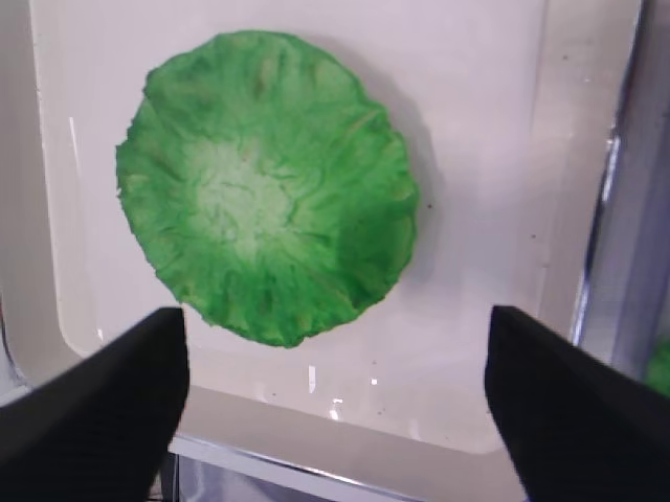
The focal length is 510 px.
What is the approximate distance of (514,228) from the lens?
18.9cm

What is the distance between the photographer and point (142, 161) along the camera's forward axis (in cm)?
20.7

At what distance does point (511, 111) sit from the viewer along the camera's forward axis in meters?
0.180

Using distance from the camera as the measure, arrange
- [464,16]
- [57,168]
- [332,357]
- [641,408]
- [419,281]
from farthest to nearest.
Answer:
[57,168] → [332,357] → [419,281] → [464,16] → [641,408]

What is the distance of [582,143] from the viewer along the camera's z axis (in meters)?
0.175

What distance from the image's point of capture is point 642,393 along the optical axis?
0.266ft

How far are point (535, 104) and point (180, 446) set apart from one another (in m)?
0.211

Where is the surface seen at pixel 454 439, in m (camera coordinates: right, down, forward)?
(0.050, 0.088, 0.220)

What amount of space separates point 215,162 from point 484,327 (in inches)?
4.89

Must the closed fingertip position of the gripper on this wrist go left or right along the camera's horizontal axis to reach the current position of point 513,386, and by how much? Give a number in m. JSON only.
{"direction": "right", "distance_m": 0.037}

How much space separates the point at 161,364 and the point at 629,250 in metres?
0.161

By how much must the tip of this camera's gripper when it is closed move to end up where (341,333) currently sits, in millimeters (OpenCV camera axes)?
(2, 18, 101)

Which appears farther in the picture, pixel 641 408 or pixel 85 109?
pixel 85 109

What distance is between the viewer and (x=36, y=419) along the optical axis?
72mm

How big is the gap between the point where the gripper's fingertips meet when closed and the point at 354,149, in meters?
0.079

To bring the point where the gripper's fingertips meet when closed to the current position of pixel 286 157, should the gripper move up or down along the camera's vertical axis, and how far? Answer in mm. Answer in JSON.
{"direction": "up", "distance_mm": 54}

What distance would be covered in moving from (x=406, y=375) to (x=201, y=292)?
9.4 cm

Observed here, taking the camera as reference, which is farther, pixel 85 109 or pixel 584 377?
pixel 85 109

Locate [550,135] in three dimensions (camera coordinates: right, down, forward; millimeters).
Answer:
(73, -34, 178)

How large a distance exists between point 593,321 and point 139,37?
21.6 cm

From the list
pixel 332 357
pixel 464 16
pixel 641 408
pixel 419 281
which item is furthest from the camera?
pixel 332 357

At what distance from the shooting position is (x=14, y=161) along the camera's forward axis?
0.240 m

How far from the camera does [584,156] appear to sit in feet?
0.577

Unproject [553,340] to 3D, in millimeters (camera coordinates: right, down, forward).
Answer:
(42, 20, 99)

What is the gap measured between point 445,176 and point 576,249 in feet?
0.176

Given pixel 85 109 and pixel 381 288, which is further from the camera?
pixel 85 109

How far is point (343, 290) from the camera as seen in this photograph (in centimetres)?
18.8
